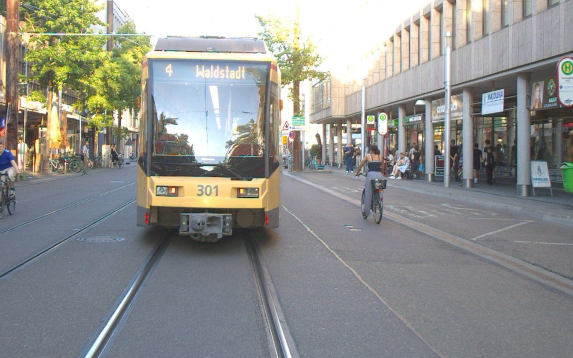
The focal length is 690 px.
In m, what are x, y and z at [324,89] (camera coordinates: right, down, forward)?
(3.27, -7.30, 59.14)

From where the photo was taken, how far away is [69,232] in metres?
12.8

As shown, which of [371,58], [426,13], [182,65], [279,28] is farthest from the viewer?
[279,28]

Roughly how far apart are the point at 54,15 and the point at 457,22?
20.1 metres

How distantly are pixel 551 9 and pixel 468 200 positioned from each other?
5779mm

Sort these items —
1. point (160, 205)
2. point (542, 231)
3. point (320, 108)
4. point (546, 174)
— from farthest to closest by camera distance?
point (320, 108)
point (546, 174)
point (542, 231)
point (160, 205)

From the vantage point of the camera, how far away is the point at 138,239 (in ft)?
38.6

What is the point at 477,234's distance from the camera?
542 inches

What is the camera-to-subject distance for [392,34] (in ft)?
127

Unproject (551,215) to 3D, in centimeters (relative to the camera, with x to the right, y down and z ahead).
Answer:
(602, 79, 1604)

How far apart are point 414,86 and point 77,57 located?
55.4 ft

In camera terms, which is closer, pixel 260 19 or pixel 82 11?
pixel 82 11

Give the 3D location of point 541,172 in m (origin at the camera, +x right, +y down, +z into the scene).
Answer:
(8.36, -0.21, 22.99)

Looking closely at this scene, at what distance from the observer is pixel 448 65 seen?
27726mm

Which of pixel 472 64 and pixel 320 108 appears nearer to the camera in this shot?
pixel 472 64

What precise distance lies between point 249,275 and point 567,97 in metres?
12.1

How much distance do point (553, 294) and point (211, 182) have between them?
15.4ft

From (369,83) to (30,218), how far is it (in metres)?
32.1

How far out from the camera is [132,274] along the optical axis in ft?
27.8

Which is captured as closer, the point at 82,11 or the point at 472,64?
the point at 472,64

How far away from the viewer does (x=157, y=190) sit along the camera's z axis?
32.7ft

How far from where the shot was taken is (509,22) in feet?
78.7

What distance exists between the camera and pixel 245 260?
9801 mm
